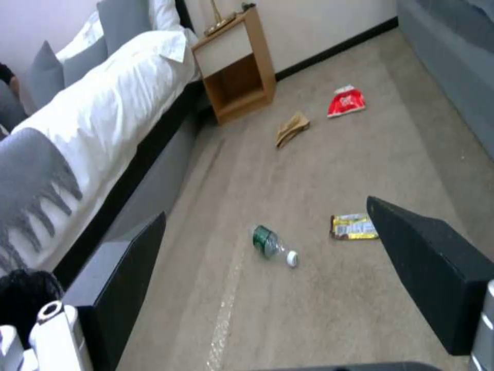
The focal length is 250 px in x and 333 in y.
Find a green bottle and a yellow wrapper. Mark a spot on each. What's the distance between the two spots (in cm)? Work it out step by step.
Green bottle: pixel (267, 241), depth ≈ 75.9 cm
Yellow wrapper: pixel (354, 226), depth ≈ 71.7 cm
Offset in the image plane ≈ 24.6 cm
Depth offset = 75.9 - 71.7 = 4.2 cm
Total distance = √(offset in the image plane² + depth offset²) = √(24.6² + 4.2²) = 25.0 cm
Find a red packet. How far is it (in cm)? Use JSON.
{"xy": [346, 101], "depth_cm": 115.2}
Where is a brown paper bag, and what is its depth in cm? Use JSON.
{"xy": [292, 128], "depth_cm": 121.9}
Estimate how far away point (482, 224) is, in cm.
57.0
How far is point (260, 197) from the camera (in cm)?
102.5
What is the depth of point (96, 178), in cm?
90.9
